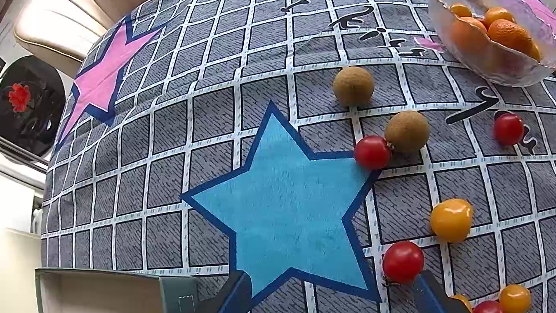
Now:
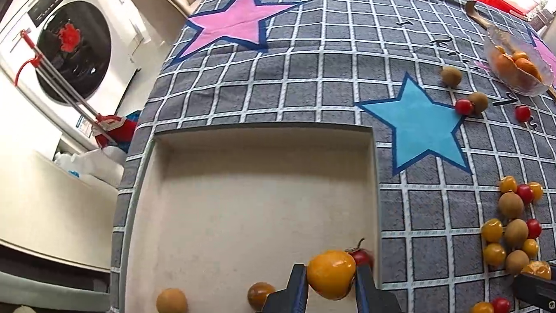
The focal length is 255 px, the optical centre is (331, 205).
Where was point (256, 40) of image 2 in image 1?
[106, 106]
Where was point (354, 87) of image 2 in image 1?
[186, 163]
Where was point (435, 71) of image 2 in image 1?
[327, 82]
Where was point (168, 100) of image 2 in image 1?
[51, 206]
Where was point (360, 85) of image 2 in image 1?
[193, 156]
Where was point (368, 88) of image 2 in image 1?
[203, 158]
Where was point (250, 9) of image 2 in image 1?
[120, 51]
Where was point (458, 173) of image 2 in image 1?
[349, 305]
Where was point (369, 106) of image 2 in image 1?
[200, 197]
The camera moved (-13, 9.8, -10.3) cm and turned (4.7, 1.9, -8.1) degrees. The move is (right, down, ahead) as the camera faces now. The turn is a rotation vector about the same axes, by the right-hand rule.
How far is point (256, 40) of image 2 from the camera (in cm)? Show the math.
Same point in image 1: (106, 106)
Lens distortion: too large to triangulate
Depth by eye ≈ 28.4 cm
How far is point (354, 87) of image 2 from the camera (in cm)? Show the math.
Same point in image 1: (186, 163)
Lens distortion: too large to triangulate
Depth by eye ≈ 26.0 cm
